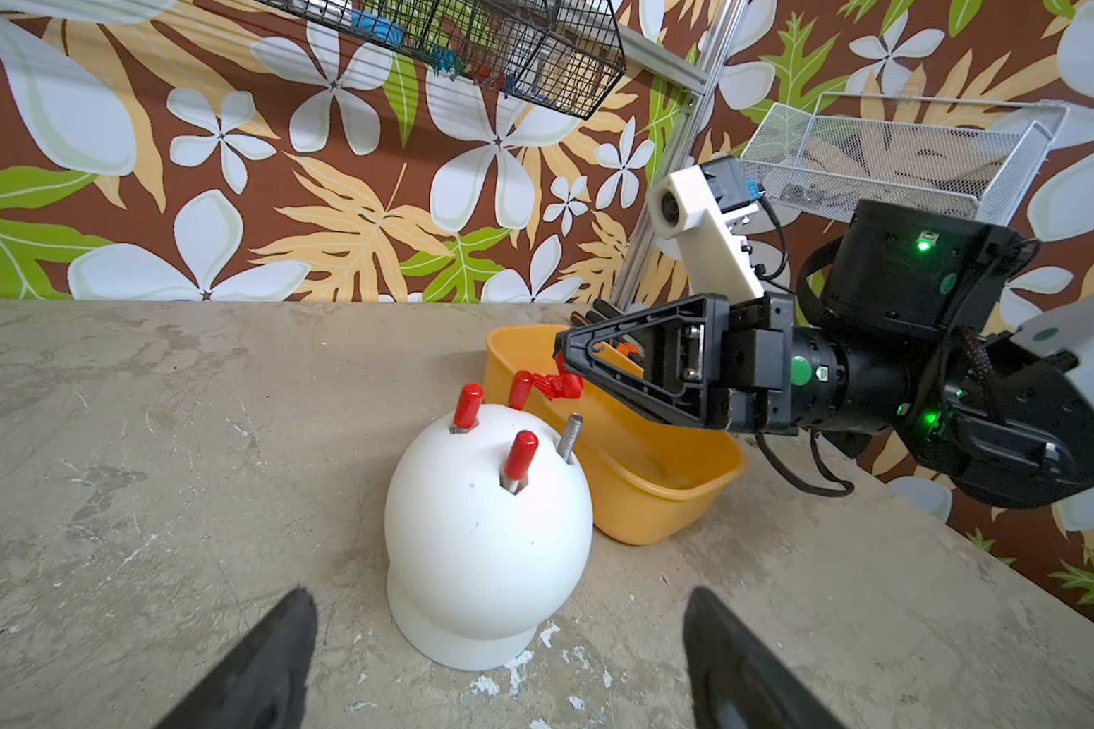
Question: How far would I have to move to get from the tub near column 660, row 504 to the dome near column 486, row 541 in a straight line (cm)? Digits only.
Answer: 17.0

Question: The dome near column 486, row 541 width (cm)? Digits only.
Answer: 10.5

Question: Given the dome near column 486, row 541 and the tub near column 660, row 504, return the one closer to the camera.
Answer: dome

